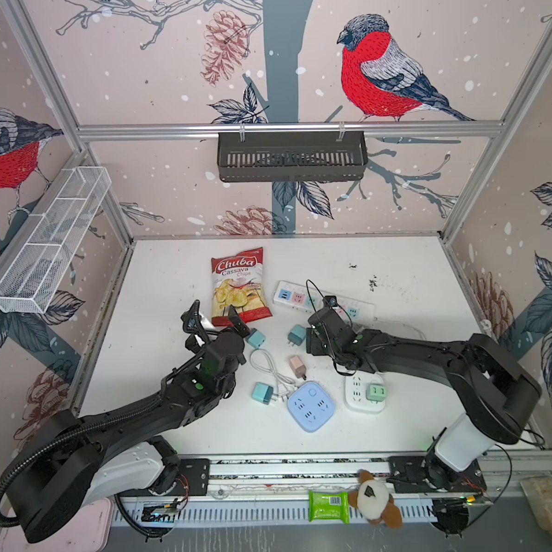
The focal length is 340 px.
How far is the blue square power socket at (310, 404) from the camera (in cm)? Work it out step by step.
Edges: (295, 420), (326, 389)
True span ≈ 10.6 cm
Apparent span = √((326 - 295)² + (420 - 389)²) = 44 px
Depth = focal length × true span / apparent span = 340 × 10.6 / 44 = 81.9 cm
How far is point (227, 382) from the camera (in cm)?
66.3
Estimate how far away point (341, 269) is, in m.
1.13
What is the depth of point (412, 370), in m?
0.56
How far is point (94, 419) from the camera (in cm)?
47.0
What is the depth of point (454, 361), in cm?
49.4
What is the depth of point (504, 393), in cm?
47.3
